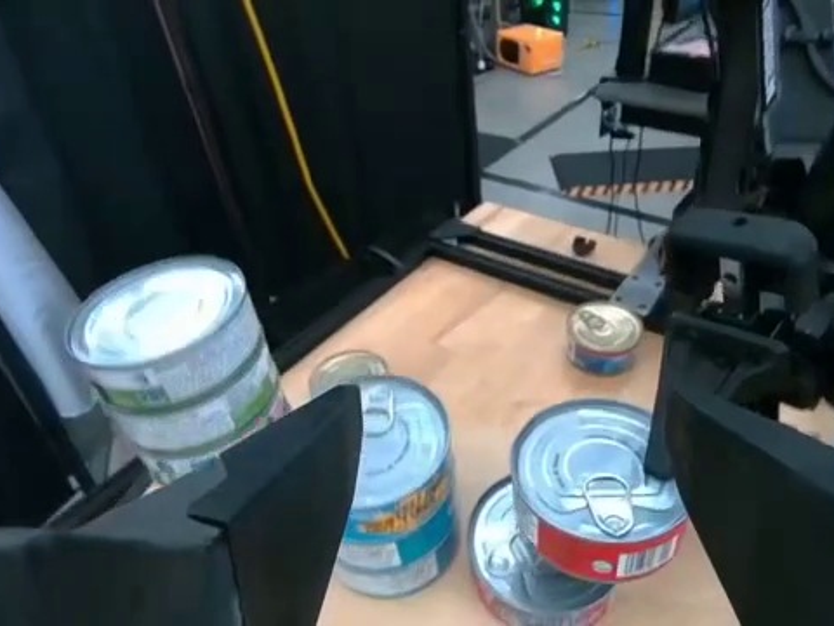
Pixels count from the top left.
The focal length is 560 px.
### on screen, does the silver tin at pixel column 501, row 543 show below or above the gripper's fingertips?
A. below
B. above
A

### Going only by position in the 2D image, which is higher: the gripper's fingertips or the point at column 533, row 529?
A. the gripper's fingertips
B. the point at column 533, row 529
A

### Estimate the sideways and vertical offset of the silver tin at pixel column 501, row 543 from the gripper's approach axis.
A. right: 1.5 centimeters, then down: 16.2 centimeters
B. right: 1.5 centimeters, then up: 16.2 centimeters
A

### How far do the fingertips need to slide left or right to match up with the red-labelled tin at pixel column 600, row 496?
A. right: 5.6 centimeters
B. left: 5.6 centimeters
A

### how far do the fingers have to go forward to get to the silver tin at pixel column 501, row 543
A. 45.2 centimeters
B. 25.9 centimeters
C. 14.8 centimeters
C

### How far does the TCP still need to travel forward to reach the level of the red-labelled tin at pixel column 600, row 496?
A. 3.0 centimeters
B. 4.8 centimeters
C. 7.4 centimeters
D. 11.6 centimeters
D

